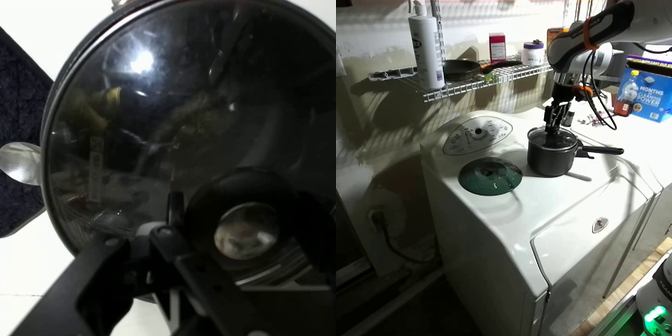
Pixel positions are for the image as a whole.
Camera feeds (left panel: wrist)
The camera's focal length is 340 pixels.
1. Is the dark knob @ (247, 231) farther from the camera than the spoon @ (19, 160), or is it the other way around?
The spoon
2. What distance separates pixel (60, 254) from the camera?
35.4 cm
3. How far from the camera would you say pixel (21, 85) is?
27.2 cm
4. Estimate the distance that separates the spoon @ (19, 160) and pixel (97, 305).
22.7 cm
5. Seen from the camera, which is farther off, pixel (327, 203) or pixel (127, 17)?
Pixel (327, 203)
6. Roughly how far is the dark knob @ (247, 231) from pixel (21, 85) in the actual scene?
21.3 cm
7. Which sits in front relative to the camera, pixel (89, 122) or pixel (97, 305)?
Pixel (97, 305)
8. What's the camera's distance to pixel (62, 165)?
18.1 cm
